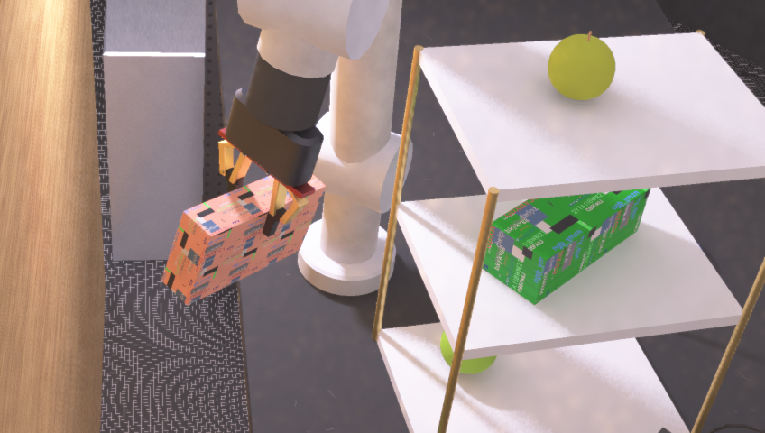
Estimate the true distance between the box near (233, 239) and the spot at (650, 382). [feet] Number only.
2.0

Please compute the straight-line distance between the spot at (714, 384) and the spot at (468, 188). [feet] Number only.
1.8

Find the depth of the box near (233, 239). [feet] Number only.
3.9

